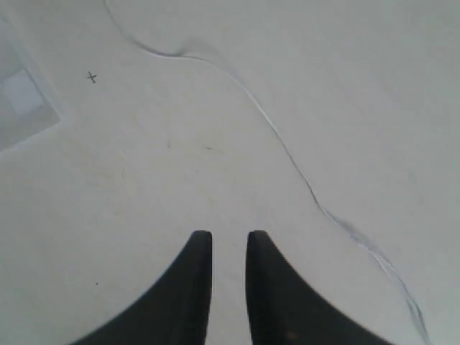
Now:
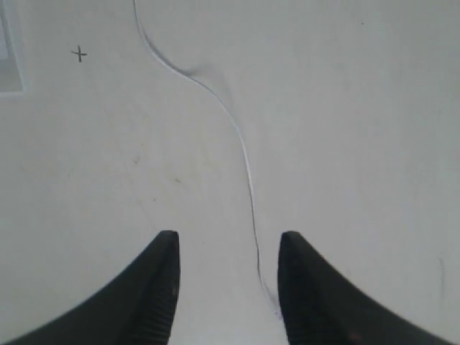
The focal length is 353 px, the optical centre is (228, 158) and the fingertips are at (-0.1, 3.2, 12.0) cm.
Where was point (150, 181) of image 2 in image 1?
[186, 157]
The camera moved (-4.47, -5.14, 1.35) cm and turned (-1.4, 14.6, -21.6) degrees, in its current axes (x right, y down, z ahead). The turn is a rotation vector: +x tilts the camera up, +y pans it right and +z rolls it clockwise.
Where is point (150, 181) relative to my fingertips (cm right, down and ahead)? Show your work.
In image 1: (186, 157)
Lens distortion: small
With the camera's turn undone = (186, 157) rotated by (1.4, -14.6, 21.6) degrees = (97, 114)
Disparity in y = 114 - 181 = -67 px
Pixels from centre = 114 - 158 = -44 px
Depth = (focal length * move down - pixels from centre * move ahead) / disparity = (353 * (-5.14) - (-44) * 1.35) / (-67) = (-1814.42 - (-59.4)) / (-67) = -1755.02 / (-67) = 26.2 cm
Right of the camera = (x - centre x) * depth / focal length = (150 - 228) * 26.2 / 353 = -5.8 cm
Down from the camera = (y - centre y) * depth / focal length = (181 - 158) * 26.2 / 353 = 1.7 cm
From the fingertips = (right, down, depth) - fingertips = (-5.8, 1.7, 26.2) - (-0.1, 3.2, 12.0) = (-5.7, -1.5, 14.2) cm
Between the fingers? no
